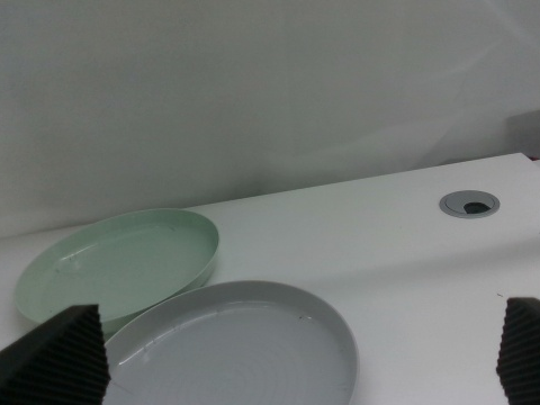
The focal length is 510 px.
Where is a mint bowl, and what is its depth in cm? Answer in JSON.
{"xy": [117, 264], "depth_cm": 51.3}
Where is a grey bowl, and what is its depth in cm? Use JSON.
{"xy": [241, 343], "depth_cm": 37.4}
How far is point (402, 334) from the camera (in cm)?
36.4
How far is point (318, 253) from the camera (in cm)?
47.5
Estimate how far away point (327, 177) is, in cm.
63.9
